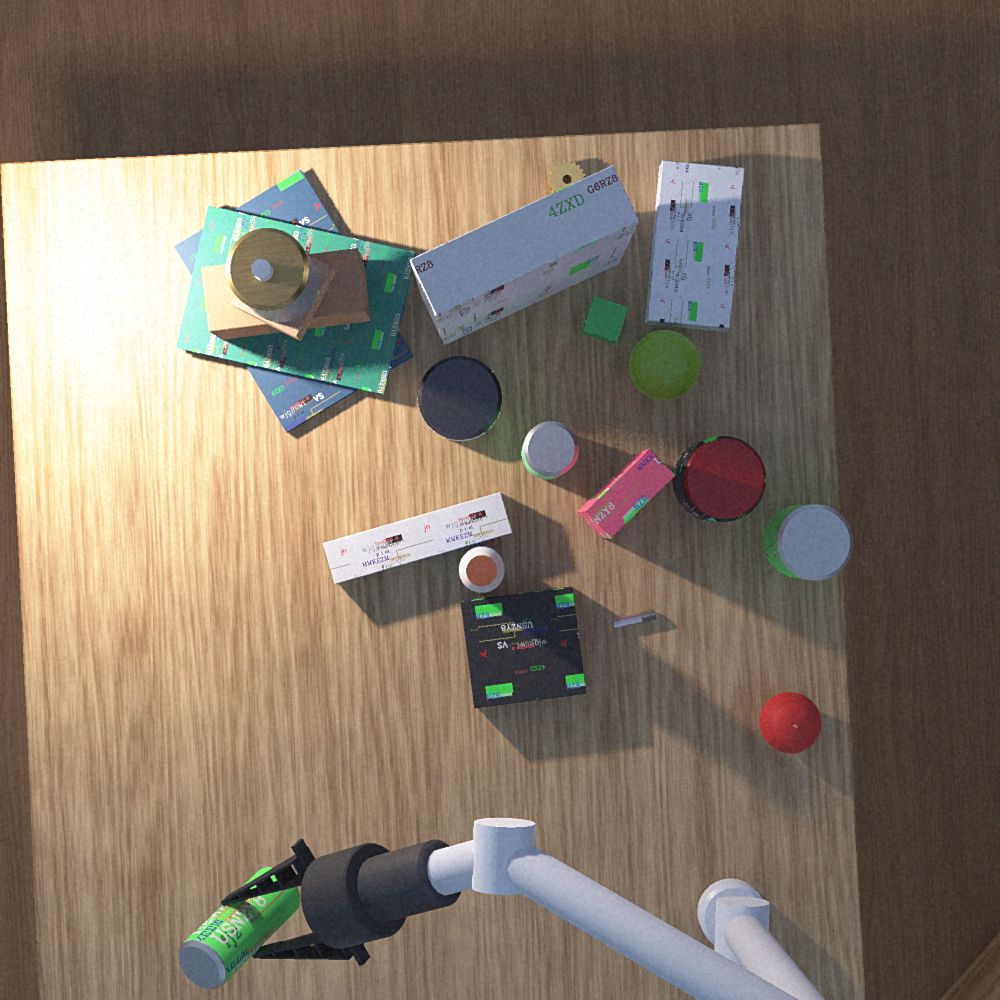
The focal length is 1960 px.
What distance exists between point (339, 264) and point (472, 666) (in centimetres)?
42.2

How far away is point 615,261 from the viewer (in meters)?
1.97

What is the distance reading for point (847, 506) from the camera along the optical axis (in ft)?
9.62

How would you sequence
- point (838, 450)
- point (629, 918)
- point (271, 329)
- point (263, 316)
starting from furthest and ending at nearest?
1. point (838, 450)
2. point (271, 329)
3. point (263, 316)
4. point (629, 918)

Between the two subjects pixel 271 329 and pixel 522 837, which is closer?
pixel 522 837

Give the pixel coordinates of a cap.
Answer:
(262, 269)

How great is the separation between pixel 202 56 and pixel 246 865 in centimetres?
141.3

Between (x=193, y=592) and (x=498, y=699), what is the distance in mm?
331

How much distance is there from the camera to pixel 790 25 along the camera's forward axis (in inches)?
115.78

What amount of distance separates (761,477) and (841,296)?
110.6 centimetres

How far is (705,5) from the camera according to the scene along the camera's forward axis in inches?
115.78

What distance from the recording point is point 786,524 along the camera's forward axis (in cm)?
189.4

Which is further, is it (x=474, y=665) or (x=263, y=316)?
(x=474, y=665)

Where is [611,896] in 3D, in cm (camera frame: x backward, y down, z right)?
(-158.7, 32.2, 9.0)

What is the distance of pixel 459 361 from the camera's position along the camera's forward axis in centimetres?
196.9

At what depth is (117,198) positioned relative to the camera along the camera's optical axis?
200.5 centimetres

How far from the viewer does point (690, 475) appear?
6.230 feet

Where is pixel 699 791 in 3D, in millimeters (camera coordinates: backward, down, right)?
(-2000, 298, 204)
